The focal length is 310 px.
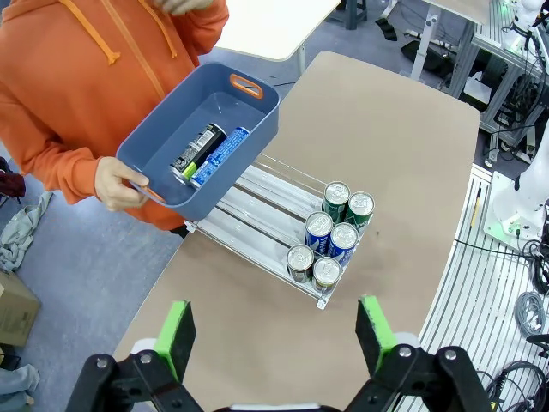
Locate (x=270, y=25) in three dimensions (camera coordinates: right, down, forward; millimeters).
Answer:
(-22, -743, 1105)

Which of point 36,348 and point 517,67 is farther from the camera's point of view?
point 36,348

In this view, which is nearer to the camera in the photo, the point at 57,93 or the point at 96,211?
the point at 57,93

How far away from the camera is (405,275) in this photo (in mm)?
655

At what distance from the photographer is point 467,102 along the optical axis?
1.745 meters

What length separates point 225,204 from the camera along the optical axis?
763 mm

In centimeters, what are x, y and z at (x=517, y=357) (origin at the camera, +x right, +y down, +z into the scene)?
(71.1, 43.9, 62.6)

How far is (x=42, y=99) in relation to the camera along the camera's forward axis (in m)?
0.416

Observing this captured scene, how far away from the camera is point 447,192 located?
73.1cm

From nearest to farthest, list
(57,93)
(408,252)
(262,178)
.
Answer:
(57,93)
(408,252)
(262,178)

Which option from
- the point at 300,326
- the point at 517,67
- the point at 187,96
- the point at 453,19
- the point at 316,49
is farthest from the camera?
the point at 453,19

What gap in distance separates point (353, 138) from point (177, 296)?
2.022 feet

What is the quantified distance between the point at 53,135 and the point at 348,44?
8.133 feet

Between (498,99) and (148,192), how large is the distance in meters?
2.001

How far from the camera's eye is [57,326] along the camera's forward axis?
4.968 ft

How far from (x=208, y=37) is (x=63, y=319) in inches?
73.16

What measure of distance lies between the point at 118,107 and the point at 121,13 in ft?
0.615

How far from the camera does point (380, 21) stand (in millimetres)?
2408

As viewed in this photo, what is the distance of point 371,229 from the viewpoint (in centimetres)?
70.9

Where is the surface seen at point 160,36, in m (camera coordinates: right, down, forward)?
(-0.236, -0.351, 0.534)

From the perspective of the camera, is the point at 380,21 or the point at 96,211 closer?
the point at 96,211

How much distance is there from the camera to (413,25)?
8.070 ft

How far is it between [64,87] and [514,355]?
1.267m
